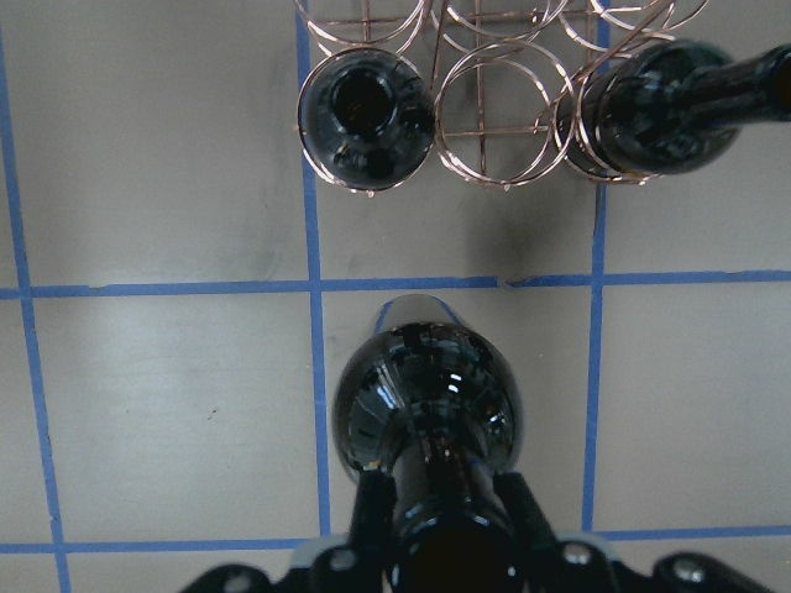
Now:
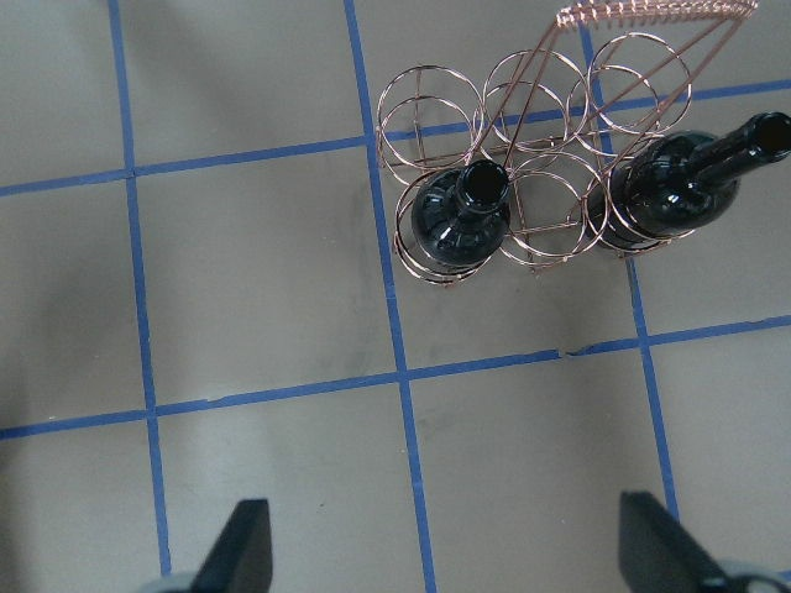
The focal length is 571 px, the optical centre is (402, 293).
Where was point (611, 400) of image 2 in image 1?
[546, 340]
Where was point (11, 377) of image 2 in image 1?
out of view
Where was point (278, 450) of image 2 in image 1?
[169, 350]
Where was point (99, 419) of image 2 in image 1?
out of view
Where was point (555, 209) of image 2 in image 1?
[524, 108]
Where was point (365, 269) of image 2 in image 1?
[281, 155]
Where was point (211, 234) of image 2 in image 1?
[95, 86]
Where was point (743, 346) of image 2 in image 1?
[708, 299]
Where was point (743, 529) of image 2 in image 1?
[658, 486]
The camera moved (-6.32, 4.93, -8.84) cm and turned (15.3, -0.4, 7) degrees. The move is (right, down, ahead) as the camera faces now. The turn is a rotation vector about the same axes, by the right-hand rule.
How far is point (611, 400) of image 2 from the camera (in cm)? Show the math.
In image 1: (546, 340)
Lens distortion: small
Corrected for the turn = (546, 340) rotated by (-15.3, 0.4, -7) degrees = (573, 481)
Parallax in y = 481 - 400 = 81 px
Pixels from centre = 481 - 293 = 188 px
Depth = (focal length * move down - pixels from centre * move ahead) / parallax = (571 * 4.93 - 188 * (-8.84)) / 81 = (2815.03 - (-1661.92)) / 81 = 4476.95 / 81 = 55.3 cm
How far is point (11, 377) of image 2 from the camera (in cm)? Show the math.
In image 1: out of view, so can't triangulate
Estimated depth ≈ 55.1 cm
